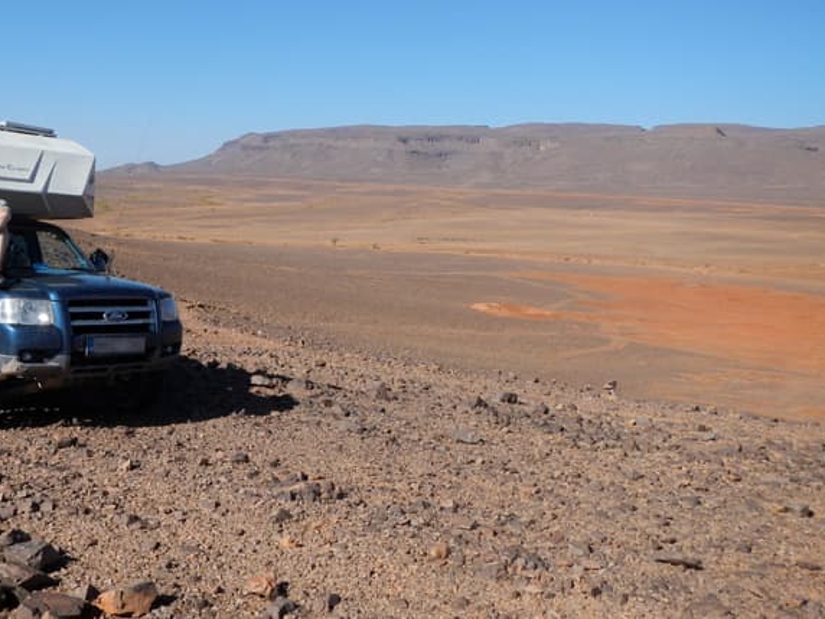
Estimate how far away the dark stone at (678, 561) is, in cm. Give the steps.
Edges: (653, 558), (703, 566)
True span ~ 29.0 cm
Span in the image = sqrt((703 - 653)**2 + (566 - 558)**2) = 51 px
Focal length ~ 1030 px
Depth = focal length * true span / span in the image = 1030 * 29.0 / 51 = 585.7 cm
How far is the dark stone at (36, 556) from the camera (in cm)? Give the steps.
Edges: (8, 546), (61, 561)
True span ~ 30.1 cm
Span in the image = sqrt((61 - 8)**2 + (561 - 546)**2) = 55 px
Depth = focal length * true span / span in the image = 1030 * 30.1 / 55 = 563.7 cm
